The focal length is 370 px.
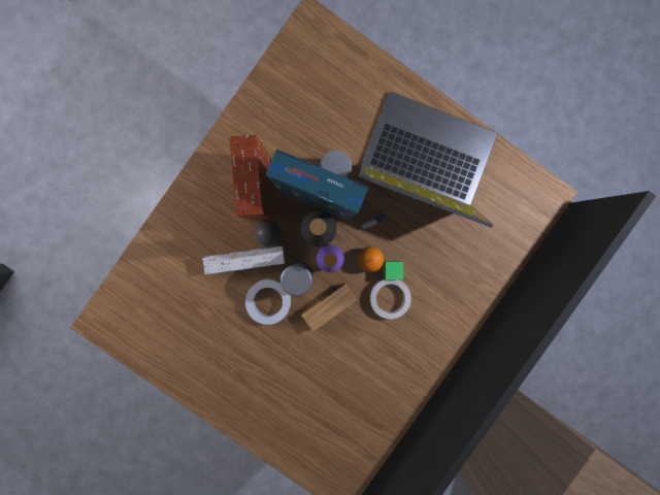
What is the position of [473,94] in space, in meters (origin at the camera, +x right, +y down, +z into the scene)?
(0.737, -0.785, 1.879)

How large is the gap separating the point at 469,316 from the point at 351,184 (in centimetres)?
53.3

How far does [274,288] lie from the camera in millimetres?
937

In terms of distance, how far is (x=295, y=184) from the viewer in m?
0.679

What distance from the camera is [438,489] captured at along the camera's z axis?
814mm

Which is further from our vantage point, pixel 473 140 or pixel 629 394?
pixel 629 394

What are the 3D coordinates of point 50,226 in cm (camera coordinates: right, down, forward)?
(-141.5, -10.7, 185.3)

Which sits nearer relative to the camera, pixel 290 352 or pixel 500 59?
pixel 290 352

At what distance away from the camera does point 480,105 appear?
1881mm

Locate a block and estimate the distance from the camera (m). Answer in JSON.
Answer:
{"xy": [393, 269], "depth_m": 0.921}

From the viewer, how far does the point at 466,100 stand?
1879mm

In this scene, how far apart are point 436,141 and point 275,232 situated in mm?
475

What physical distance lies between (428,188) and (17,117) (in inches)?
82.31

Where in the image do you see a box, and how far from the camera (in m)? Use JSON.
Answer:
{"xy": [252, 178], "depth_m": 0.755}

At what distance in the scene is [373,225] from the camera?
3.118ft

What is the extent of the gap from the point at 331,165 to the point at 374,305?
0.370 m

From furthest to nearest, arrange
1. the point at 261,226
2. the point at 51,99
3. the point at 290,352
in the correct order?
the point at 51,99 → the point at 290,352 → the point at 261,226

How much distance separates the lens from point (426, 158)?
0.949m

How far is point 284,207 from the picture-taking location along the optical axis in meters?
0.957
